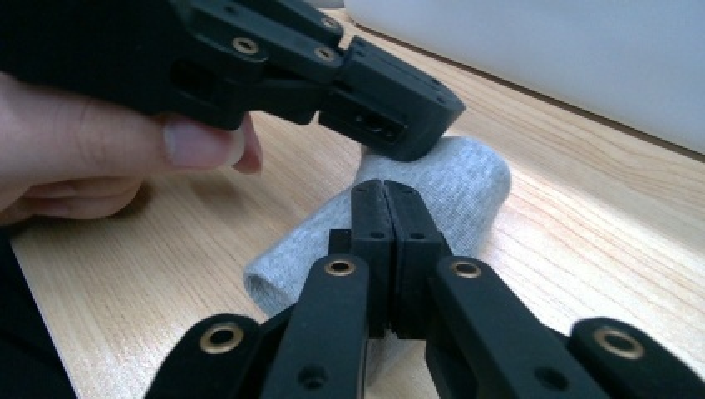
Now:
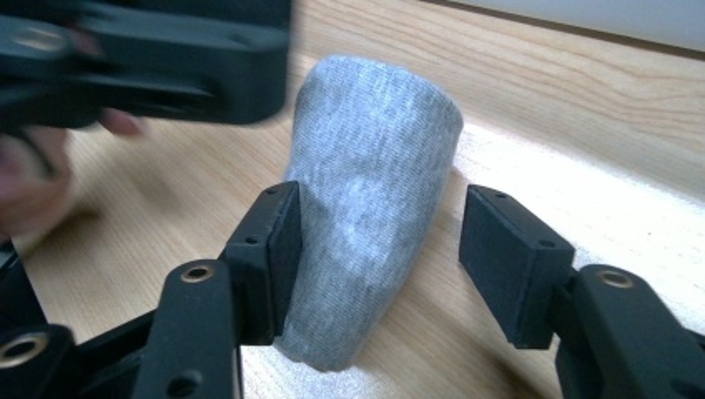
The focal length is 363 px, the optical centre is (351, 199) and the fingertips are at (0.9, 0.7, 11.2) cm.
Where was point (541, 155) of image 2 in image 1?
[560, 194]
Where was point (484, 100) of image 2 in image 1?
[512, 147]
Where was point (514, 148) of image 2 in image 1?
[538, 186]
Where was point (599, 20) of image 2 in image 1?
[602, 108]
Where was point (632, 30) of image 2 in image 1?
[626, 119]
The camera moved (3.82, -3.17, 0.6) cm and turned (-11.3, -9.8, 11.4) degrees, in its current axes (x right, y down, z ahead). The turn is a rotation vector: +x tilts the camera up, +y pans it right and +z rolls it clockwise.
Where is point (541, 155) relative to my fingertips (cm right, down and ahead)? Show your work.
Same point in image 1: (560, 194)
Lens distortion: small
With the camera's turn undone = (560, 194) rotated by (11.3, 9.8, -11.4) degrees = (649, 60)
Shift in x = 649 - 541 = 108 px
Pixels from centre = 649 - 351 = 298 px
Depth = (focal length * move right - pixels from centre * move ahead) / shift = (363 * 3.82 - 298 * 0.6) / 108 = (1386.66 - 178.8) / 108 = 1207.86 / 108 = 11.2 cm
Right of the camera = (x - centre x) * depth / focal length = (541 - 351) * 11.2 / 363 = 5.9 cm
Down from the camera = (y - centre y) * depth / focal length = (155 - 199) * 11.2 / 363 = -1.4 cm
Offset = (right, down, depth) - fingertips = (5.9, -1.4, 11.2) - (0.9, 0.7, 11.2) = (5.0, -2.1, 0.0) cm
Between the fingers? no
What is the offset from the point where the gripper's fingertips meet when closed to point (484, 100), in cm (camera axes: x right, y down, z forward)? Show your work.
Same point in image 1: (512, 147)
Lens distortion: small
With the camera's turn undone = (512, 147) rotated by (11.3, 9.8, -11.4) degrees = (582, 18)
Shift in x = 582 - 484 = 98 px
Pixels from centre = 582 - 351 = 231 px
Depth = (focal length * move right - pixels from centre * move ahead) / shift = (363 * 3.82 - 231 * 0.6) / 98 = (1386.66 - 138.6) / 98 = 1248.06 / 98 = 12.7 cm
Right of the camera = (x - centre x) * depth / focal length = (484 - 351) * 12.7 / 363 = 4.7 cm
Down from the camera = (y - centre y) * depth / focal length = (100 - 199) * 12.7 / 363 = -3.5 cm
Offset = (right, down, depth) - fingertips = (4.7, -3.5, 12.7) - (0.9, 0.7, 11.2) = (3.8, -4.2, 1.5) cm
Between the fingers? no
